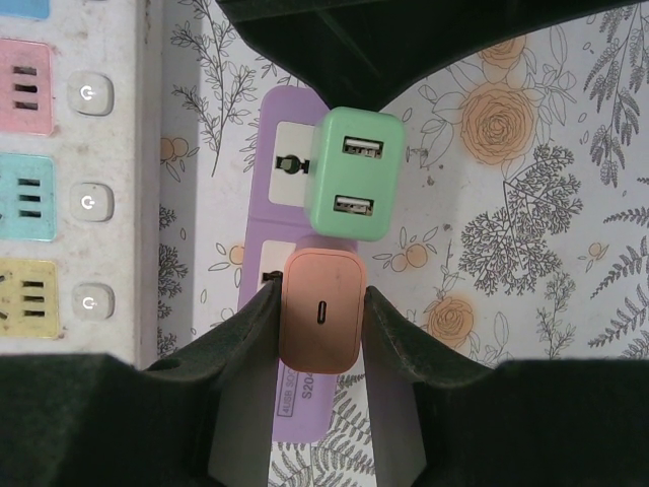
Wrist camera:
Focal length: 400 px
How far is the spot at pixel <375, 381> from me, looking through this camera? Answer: Around 11 cm.
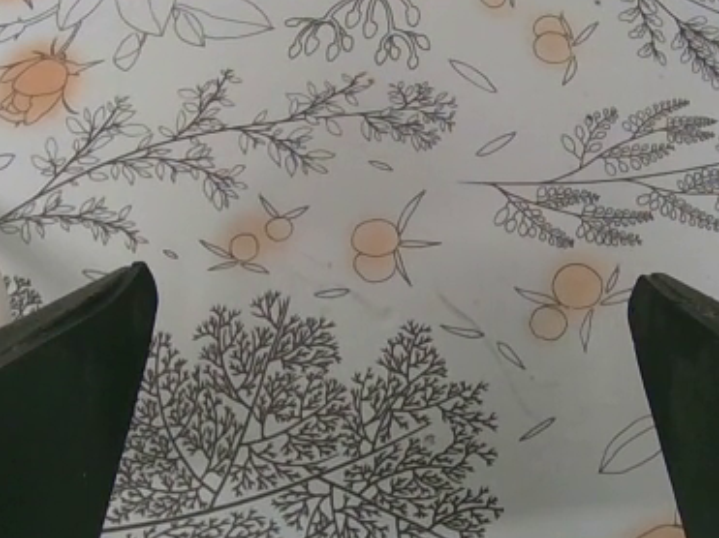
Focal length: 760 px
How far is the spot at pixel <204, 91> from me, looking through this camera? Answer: Around 19 cm.
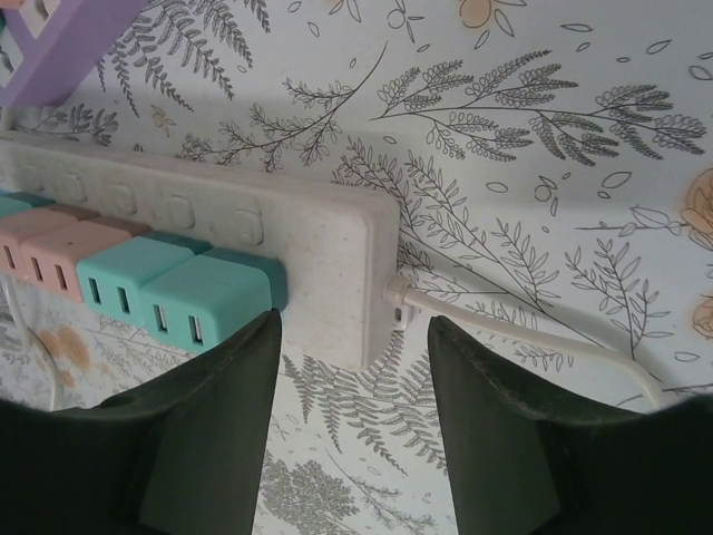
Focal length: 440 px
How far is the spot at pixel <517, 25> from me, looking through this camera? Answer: Around 15 cm.
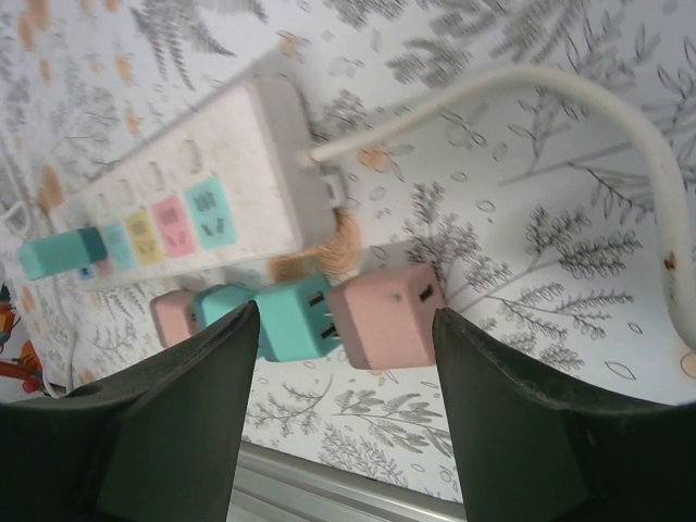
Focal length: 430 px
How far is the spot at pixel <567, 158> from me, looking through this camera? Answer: Around 14 cm.
